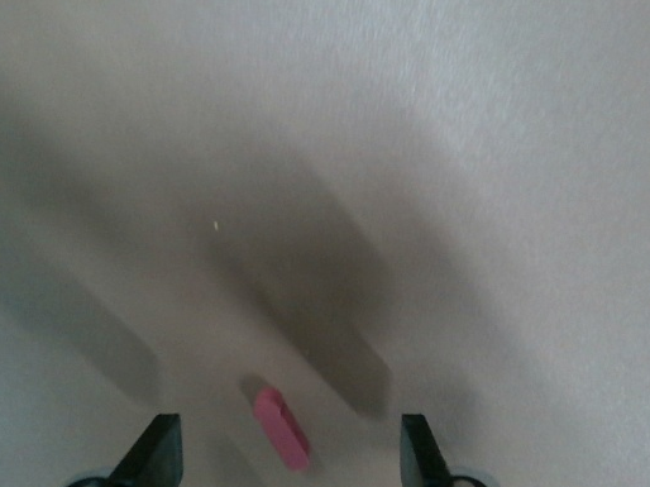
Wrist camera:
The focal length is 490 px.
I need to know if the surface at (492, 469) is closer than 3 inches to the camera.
no
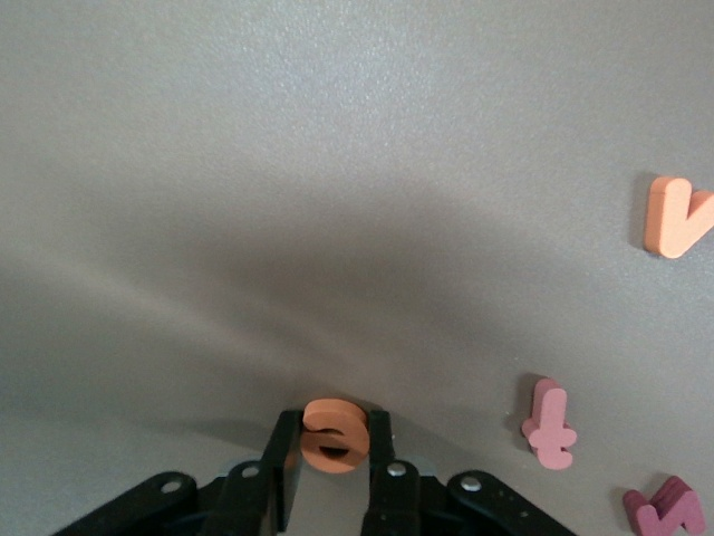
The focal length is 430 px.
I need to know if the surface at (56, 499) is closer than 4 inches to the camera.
no
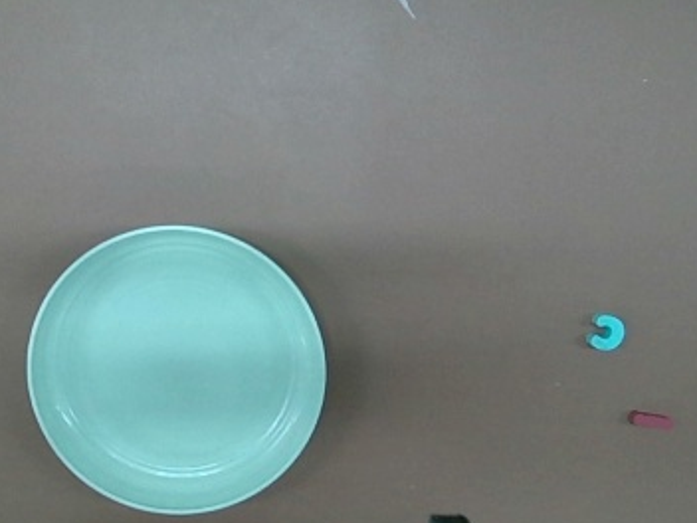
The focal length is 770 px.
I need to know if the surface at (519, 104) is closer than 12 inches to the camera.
no
